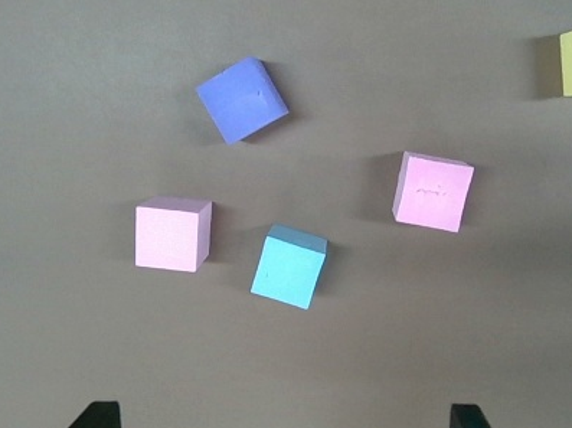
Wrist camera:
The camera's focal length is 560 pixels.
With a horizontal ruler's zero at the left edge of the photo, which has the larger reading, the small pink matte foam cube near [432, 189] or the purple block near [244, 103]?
the small pink matte foam cube
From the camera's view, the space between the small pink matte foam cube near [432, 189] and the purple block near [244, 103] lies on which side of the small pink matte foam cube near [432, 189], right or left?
left
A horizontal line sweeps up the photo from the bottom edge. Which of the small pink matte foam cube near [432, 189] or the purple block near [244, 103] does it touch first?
the small pink matte foam cube
